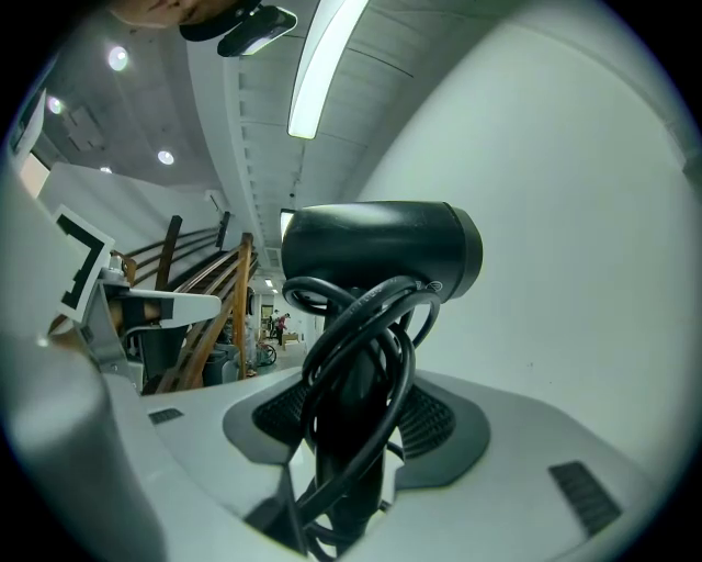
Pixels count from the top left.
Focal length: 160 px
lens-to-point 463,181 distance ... 0.5 m.
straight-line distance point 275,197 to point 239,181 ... 0.7 m.
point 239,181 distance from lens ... 1.4 m.
